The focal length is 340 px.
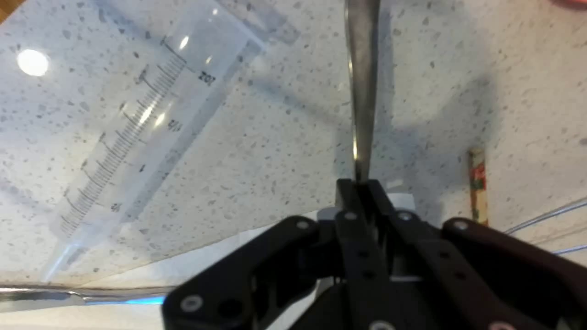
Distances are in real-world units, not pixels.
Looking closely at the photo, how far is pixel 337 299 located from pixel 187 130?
0.126 meters

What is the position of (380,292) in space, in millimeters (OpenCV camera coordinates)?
(20, 30, 80)

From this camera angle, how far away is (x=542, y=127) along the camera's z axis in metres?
0.209

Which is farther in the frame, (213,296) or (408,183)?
(408,183)

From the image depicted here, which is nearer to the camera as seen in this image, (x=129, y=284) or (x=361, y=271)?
(x=361, y=271)

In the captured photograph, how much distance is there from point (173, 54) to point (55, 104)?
0.074 meters

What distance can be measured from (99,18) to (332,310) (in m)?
0.159

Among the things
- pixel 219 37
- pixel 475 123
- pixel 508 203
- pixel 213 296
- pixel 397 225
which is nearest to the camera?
pixel 213 296

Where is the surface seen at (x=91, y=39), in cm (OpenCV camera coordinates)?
(-9.5, -5.9, 15.6)

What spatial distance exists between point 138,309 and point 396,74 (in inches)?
8.43

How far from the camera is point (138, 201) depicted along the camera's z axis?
191 millimetres

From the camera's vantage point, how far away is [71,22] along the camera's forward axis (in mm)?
153

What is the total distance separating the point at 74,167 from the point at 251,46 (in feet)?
0.371

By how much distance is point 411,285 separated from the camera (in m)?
0.094

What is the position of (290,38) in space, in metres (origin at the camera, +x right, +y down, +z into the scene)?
(-0.003, -0.064, 0.168)

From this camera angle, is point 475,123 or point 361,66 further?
point 475,123

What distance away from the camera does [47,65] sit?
0.519 ft

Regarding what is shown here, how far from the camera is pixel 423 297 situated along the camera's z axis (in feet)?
0.292

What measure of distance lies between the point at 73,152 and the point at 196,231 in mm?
78

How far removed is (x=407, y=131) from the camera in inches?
7.76

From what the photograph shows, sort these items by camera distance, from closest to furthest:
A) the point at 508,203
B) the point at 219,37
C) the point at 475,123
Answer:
the point at 219,37
the point at 475,123
the point at 508,203

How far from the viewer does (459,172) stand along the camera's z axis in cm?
21.3

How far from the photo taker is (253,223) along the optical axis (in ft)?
0.678
